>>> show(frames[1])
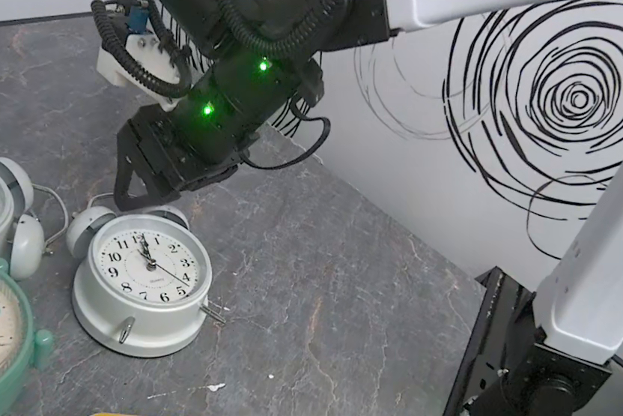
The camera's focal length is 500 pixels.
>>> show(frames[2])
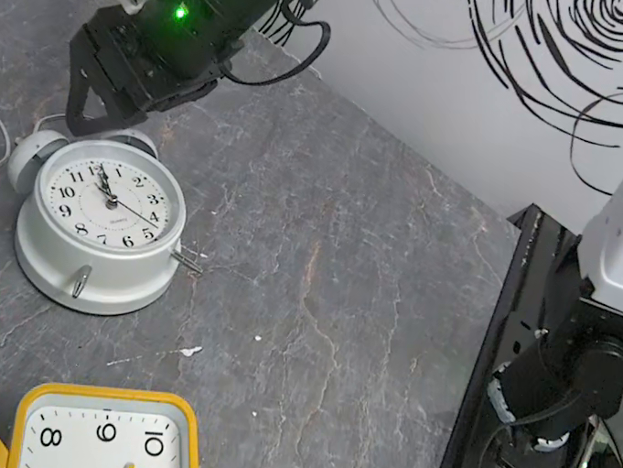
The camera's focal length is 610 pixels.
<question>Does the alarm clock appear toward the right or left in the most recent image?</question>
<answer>Left.</answer>
